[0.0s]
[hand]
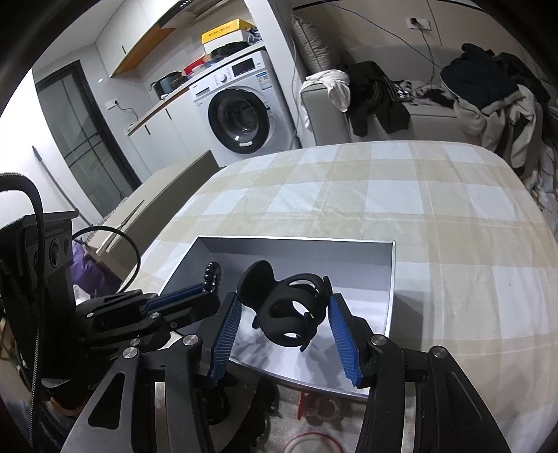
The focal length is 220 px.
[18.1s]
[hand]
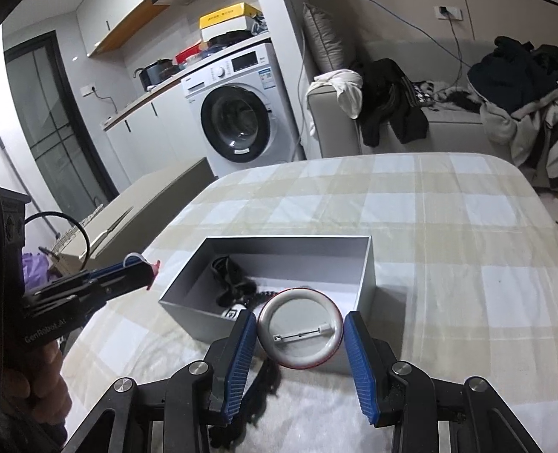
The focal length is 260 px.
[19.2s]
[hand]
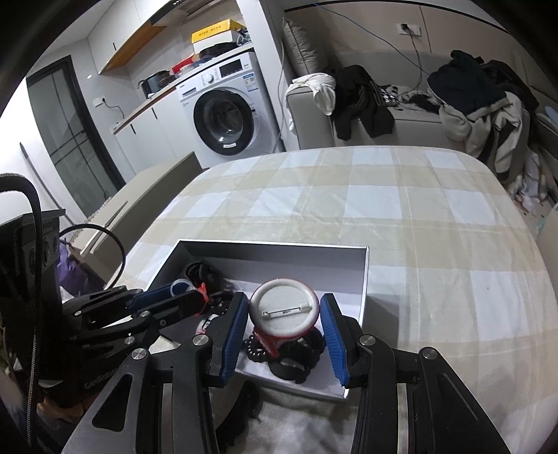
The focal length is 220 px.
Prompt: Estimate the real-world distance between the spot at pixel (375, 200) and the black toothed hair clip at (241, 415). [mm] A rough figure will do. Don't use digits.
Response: Two hundred eighty-seven millimetres.

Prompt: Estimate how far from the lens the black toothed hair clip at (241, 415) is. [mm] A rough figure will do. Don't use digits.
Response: One hundred twenty-five millimetres.

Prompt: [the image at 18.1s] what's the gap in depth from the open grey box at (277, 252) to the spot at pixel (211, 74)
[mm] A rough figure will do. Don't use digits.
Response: One thousand ten millimetres.

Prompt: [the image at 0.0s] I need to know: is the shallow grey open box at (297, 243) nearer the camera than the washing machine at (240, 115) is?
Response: Yep.

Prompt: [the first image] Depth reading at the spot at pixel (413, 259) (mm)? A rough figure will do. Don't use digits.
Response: One hundred eighty-two millimetres.

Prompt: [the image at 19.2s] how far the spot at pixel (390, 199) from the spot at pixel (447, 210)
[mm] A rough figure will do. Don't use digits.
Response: Eighty-four millimetres.

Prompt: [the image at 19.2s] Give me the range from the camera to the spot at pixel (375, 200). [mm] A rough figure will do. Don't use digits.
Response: Two hundred sixty-nine millimetres.

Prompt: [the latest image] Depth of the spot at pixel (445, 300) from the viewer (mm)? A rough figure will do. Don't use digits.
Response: One hundred fifty-one millimetres.

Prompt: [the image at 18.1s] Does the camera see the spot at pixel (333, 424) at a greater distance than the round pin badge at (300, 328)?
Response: Yep.

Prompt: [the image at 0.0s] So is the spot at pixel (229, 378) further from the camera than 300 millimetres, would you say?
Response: Nope.

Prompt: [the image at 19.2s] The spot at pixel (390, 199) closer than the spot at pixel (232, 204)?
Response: Yep.

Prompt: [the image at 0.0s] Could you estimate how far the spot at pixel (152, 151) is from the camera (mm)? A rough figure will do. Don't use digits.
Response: One thousand seven hundred fifty-nine millimetres.

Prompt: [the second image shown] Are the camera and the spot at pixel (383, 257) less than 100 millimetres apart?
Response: Nope.

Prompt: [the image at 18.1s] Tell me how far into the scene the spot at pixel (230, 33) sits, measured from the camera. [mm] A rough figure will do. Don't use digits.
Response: One thousand one hundred seventy-eight millimetres.

